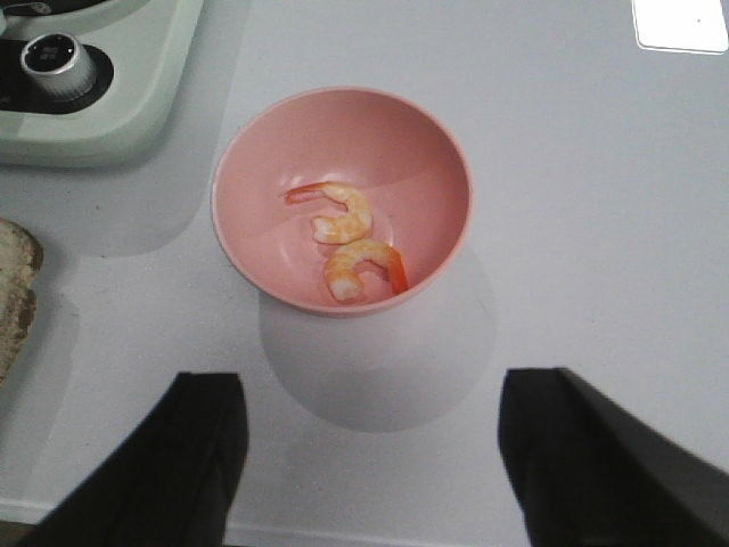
[request] From where this photo was taken, how far away is the point at x=565, y=48?
[A] 178.7cm [B] 40.6cm [C] 19.3cm [D] 85.1cm
[reply] B
[request] From where this photo was taken, how far away is the point at x=521, y=176?
[A] 71.3cm [B] 140.8cm [C] 36.1cm [D] 18.3cm
[reply] C
[request] From where this photo was taken, how far away is the point at x=289, y=365?
[A] 31.3cm [B] 18.3cm
[reply] A
[request] From where this photo was taken, how far away is the point at x=276, y=356?
[A] 123.3cm [B] 62.3cm [C] 31.5cm [D] 15.9cm
[reply] C
[request] From where this photo was taken, how far away is the point at x=629, y=519?
[A] 7.6cm [B] 15.1cm
[reply] A
[request] From where this photo was taken, how far away is the point at x=374, y=132?
[A] 190.0cm [B] 32.9cm [C] 59.0cm [D] 105.9cm
[reply] B
[request] Looking at this photo, what's the depth of the point at x=251, y=140?
[A] 30.9cm [B] 15.0cm
[reply] A
[request] distance from the point at x=629, y=519 to the point at x=251, y=140?
[A] 27.2cm [B] 54.9cm
[reply] A
